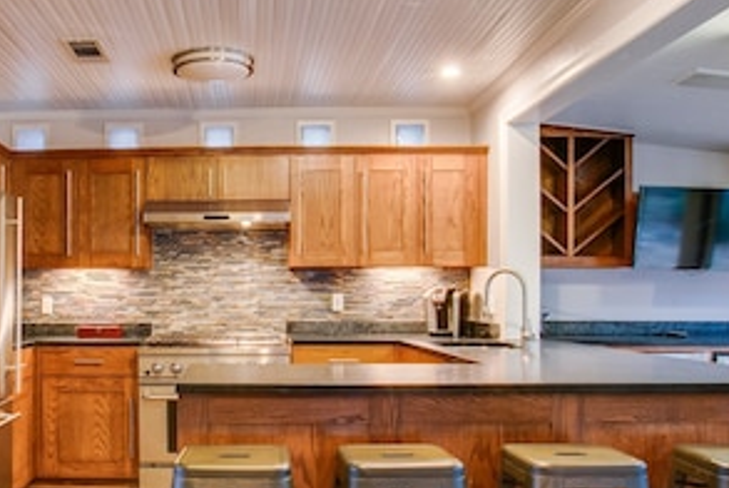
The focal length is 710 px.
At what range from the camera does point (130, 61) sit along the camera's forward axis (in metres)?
3.84

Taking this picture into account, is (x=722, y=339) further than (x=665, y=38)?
Yes

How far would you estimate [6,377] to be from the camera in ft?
10.9

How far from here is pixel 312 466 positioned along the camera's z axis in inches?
85.0

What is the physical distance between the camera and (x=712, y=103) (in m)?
4.68

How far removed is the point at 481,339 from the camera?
4302mm

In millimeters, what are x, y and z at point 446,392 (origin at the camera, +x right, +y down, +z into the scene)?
(236, 461, 2230)

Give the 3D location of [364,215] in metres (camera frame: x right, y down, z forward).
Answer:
(-0.04, -0.18, 4.85)

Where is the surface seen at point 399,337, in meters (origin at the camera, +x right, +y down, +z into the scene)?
(0.19, 0.61, 4.61)

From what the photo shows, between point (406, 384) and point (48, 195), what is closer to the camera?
point (406, 384)

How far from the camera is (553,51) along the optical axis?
149 inches

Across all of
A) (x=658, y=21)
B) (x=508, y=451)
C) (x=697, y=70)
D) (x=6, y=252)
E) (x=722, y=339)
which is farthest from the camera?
(x=722, y=339)

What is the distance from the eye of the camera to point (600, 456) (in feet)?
6.67

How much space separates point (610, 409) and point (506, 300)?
239 cm

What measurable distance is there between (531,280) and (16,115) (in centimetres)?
369

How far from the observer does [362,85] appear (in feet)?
15.1

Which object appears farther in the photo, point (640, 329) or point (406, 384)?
point (640, 329)

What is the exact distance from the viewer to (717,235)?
5.35 meters

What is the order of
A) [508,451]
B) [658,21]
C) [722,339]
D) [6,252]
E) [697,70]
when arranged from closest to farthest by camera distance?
[508,451] → [658,21] → [6,252] → [697,70] → [722,339]

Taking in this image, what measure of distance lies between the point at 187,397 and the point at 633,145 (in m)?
4.27

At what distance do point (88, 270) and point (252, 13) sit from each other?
239 centimetres

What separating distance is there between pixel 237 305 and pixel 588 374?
9.77 feet

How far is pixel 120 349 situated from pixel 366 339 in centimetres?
154
